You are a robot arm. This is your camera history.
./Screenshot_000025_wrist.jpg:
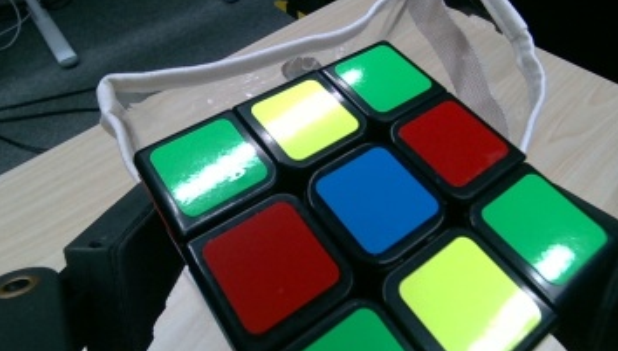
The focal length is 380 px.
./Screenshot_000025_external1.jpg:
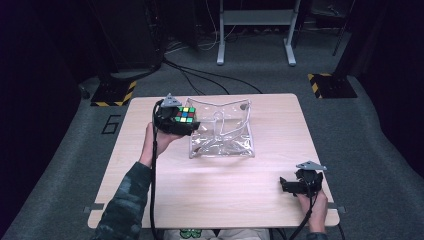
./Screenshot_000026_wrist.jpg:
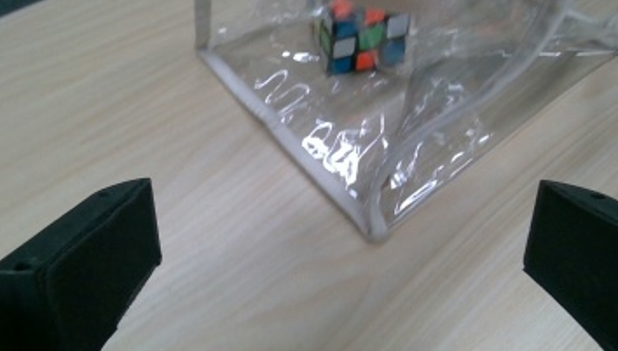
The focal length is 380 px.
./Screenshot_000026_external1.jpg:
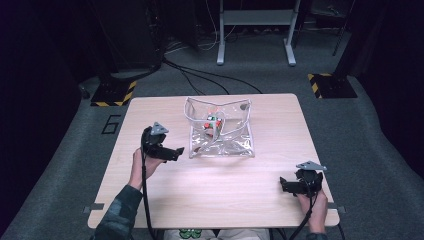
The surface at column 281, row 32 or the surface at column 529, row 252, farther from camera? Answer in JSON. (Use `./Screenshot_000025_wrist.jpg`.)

{"value": "surface at column 281, row 32"}

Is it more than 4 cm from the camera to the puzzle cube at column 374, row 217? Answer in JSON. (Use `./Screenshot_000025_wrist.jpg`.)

{"value": true}

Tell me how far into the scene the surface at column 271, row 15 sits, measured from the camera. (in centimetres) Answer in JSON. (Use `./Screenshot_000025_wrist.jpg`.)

{"value_cm": 163.8}

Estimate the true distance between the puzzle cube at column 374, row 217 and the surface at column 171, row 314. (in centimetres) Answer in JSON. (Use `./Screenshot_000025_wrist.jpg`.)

{"value_cm": 26.8}

